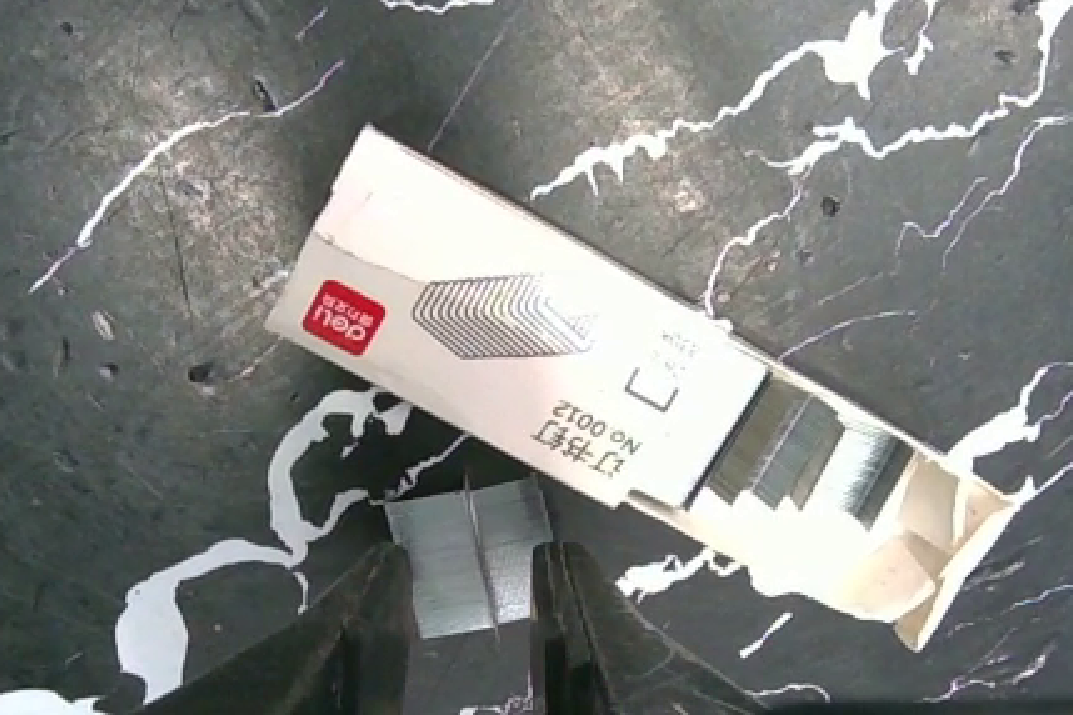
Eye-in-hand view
width of the small white cardboard staple box?
roughly 0.029 m

